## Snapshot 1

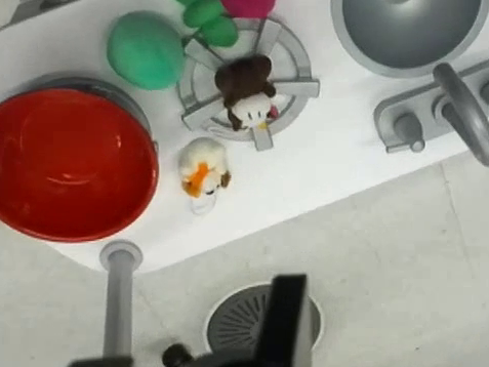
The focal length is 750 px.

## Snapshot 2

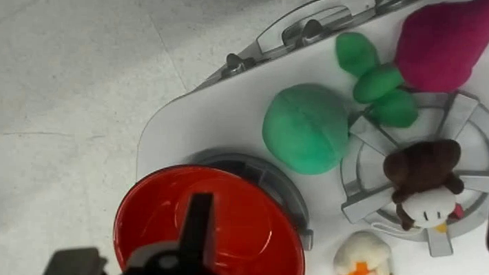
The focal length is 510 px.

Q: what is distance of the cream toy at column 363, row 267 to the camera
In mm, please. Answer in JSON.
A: {"answer_mm": 423}
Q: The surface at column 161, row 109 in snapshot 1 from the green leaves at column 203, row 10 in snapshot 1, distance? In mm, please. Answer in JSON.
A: {"answer_mm": 116}
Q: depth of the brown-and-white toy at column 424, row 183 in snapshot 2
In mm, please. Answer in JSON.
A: {"answer_mm": 361}
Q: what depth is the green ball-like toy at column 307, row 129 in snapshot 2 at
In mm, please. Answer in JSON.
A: {"answer_mm": 370}
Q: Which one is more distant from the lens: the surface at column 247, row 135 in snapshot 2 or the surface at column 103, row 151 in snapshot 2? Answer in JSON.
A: {"answer": "surface at column 103, row 151 in snapshot 2"}
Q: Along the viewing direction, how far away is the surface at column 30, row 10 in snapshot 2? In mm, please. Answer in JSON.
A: {"answer_mm": 929}
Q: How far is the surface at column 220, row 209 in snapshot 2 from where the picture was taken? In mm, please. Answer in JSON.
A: {"answer_mm": 447}
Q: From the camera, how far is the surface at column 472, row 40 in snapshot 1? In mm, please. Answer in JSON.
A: {"answer_mm": 715}
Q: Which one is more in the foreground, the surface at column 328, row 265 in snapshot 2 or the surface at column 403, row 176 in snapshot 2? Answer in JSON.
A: {"answer": "surface at column 403, row 176 in snapshot 2"}
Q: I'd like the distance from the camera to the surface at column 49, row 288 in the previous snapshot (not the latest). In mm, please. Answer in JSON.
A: {"answer_mm": 1397}
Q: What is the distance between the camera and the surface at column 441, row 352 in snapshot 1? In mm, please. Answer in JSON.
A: {"answer_mm": 1537}
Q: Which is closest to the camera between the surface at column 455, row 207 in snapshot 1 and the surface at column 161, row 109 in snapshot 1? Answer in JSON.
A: {"answer": "surface at column 161, row 109 in snapshot 1"}
